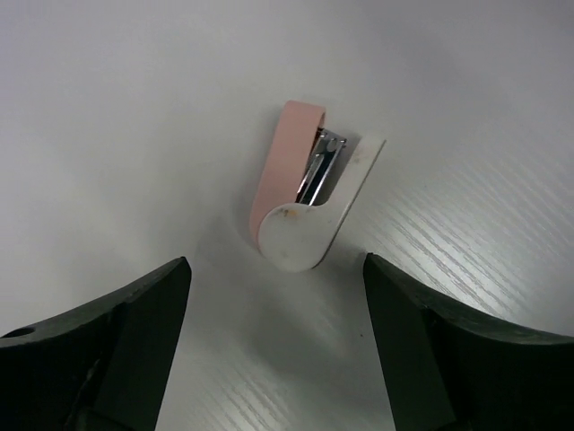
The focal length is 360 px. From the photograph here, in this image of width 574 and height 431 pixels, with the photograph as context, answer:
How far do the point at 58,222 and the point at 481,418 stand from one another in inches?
7.09

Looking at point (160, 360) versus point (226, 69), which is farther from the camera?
point (226, 69)

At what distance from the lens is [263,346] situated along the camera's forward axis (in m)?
0.15

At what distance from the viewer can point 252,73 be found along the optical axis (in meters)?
0.16

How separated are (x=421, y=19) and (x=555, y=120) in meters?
0.07

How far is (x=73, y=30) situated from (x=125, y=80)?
0.04 m

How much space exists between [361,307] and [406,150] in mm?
70

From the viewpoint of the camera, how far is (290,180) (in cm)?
14.4

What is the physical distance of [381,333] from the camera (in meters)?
0.12

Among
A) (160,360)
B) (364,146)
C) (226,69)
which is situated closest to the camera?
(160,360)

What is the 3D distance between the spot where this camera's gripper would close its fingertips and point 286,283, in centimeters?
1.1

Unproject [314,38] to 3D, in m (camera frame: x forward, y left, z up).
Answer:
(0.160, -0.012, 0.082)

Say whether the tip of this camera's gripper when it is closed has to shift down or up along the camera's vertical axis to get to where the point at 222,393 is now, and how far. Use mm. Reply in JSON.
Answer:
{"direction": "down", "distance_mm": 57}

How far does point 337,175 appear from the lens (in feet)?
0.50

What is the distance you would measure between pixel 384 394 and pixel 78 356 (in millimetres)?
121

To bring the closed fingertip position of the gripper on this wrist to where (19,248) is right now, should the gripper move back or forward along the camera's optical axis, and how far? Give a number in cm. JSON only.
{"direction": "forward", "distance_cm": 1.8}

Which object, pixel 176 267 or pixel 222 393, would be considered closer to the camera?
pixel 176 267

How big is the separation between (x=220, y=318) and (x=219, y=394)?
33mm

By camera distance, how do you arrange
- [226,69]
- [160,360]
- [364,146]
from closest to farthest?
[160,360] < [364,146] < [226,69]

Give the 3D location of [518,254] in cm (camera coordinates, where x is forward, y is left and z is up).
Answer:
(14.5, -9.5, -1.5)

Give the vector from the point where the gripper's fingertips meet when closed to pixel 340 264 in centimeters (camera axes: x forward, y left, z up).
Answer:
(0.3, -2.7, -0.1)

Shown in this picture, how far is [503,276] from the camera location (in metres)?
0.14

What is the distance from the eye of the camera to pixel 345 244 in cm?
15.2

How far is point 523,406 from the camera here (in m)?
0.05

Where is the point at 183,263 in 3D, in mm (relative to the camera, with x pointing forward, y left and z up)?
(139, 41, -18)

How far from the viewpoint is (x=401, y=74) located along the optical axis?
0.16 metres

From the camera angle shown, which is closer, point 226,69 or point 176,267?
point 176,267
